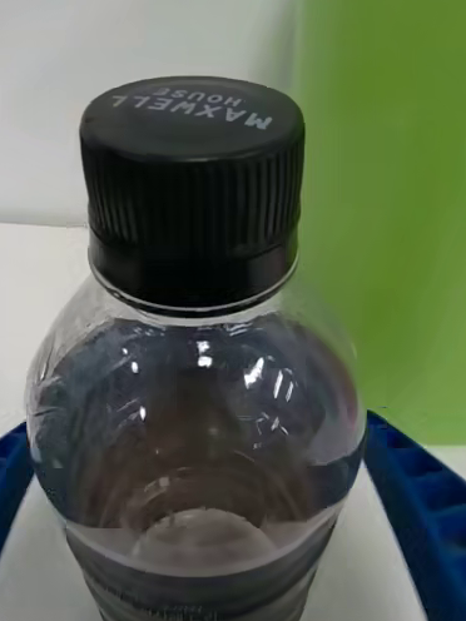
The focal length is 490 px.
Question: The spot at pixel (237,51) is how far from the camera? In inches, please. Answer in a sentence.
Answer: The spot at pixel (237,51) lies at roughly 11.2 inches from the camera.

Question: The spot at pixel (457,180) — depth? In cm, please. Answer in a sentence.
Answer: The estimated depth of the spot at pixel (457,180) from the camera is 15.4 centimetres.

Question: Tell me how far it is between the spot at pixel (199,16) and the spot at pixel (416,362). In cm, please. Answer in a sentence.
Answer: The Euclidean distance from the spot at pixel (199,16) to the spot at pixel (416,362) measures 22.2 centimetres.

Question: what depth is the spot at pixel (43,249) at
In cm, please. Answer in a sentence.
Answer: The camera sees the spot at pixel (43,249) at a depth of 35.1 centimetres.

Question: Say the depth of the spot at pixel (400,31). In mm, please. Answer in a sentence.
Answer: The distance between the lens and the spot at pixel (400,31) is 137 millimetres.

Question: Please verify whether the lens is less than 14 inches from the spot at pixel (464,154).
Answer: Yes

